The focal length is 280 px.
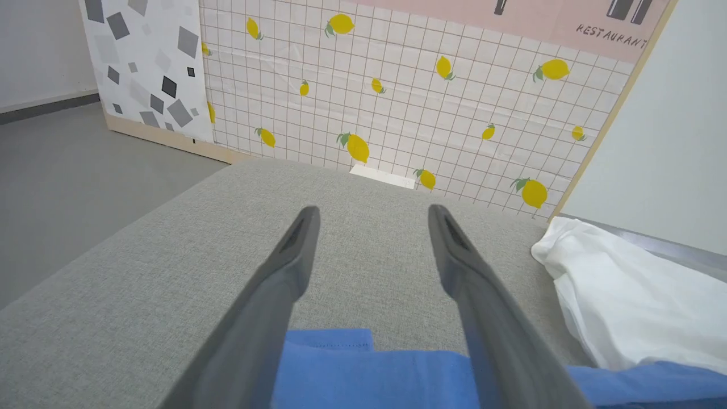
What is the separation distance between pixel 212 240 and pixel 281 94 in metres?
0.764

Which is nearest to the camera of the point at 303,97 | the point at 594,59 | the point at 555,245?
the point at 555,245

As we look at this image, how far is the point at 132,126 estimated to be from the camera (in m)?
1.179

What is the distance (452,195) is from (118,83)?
4.468 ft

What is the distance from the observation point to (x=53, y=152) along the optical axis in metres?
1.035

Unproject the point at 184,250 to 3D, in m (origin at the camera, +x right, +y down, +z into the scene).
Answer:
(-0.175, 0.057, 0.273)

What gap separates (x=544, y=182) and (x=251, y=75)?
3.318 feet

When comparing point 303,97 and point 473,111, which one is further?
point 303,97

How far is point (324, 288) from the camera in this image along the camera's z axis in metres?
0.248

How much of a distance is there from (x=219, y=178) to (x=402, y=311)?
32.4 cm

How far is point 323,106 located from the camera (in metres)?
0.926

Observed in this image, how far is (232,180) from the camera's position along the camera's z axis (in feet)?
1.345

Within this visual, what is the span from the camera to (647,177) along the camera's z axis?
936mm

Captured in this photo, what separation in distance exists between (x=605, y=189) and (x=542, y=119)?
475 millimetres

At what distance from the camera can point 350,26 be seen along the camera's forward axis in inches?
31.18

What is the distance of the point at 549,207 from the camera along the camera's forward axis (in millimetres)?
897

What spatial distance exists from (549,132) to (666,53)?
42.9 cm

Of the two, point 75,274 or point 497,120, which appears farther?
point 497,120

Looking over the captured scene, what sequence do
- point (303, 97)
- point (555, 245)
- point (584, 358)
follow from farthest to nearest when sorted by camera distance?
point (303, 97) > point (555, 245) > point (584, 358)

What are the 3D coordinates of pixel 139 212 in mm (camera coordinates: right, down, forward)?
(-673, 58, 829)

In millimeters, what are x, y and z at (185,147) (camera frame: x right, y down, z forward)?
(-738, -194, 1159)

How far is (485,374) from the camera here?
0.067 m

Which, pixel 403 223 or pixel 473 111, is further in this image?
pixel 473 111
